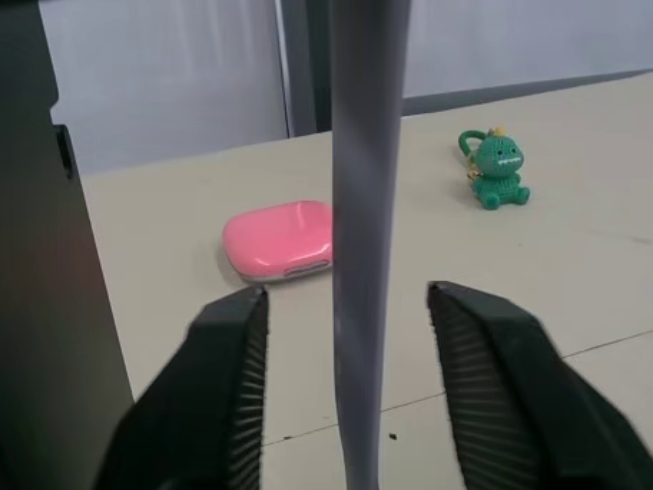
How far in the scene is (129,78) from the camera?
0.768 meters

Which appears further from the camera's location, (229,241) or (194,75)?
(194,75)

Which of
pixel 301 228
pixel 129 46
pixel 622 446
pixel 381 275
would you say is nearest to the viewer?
pixel 622 446

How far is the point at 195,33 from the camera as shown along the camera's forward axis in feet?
2.529

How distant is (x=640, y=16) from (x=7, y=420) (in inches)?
38.51

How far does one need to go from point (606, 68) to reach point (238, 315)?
0.924 m

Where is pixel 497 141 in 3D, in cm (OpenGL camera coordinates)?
(12.6, 7.7, -42.3)

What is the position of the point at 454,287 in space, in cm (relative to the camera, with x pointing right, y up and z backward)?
(2.1, -0.7, -9.2)

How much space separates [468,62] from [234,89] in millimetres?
338

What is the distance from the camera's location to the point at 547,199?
16.66 inches

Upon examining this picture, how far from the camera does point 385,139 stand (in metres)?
0.076

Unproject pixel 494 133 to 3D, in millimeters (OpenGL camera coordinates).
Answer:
(127, 85, -434)

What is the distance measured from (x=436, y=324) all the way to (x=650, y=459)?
0.124ft

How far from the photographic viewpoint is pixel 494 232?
0.385 m

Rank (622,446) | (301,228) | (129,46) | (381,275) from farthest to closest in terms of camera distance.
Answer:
(129,46)
(301,228)
(381,275)
(622,446)

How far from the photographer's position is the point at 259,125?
838 mm

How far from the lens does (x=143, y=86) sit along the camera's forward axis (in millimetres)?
777

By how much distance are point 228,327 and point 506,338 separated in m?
0.037

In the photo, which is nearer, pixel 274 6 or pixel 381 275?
pixel 381 275

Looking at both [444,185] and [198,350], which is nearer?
[198,350]

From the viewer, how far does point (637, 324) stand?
0.945ft

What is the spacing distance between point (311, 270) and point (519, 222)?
0.155 m

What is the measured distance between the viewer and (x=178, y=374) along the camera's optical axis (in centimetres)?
6.7
